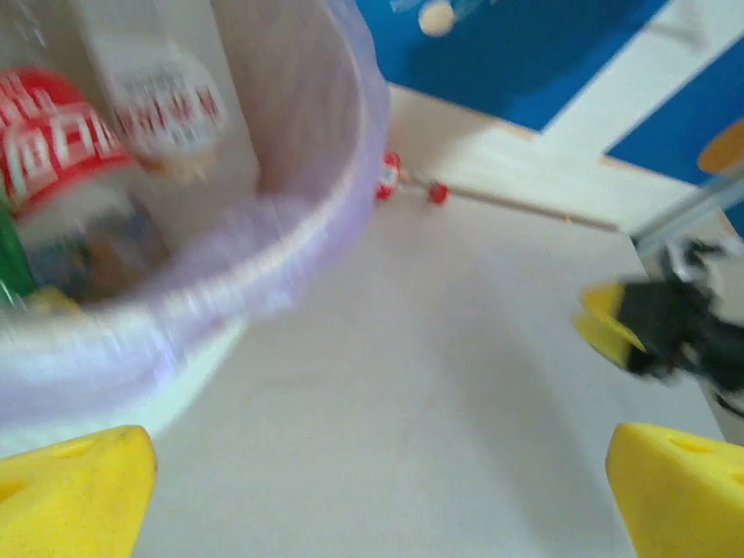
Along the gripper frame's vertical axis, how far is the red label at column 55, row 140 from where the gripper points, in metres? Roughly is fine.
up 0.04
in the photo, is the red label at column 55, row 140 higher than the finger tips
yes
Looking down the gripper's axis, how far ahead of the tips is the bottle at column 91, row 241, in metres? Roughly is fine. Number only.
0.10
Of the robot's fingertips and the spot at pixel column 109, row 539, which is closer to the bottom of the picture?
the spot at pixel column 109, row 539
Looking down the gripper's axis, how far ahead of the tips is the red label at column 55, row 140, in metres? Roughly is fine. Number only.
0.11
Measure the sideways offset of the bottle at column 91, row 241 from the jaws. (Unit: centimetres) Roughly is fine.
left 11
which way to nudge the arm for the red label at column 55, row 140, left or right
left
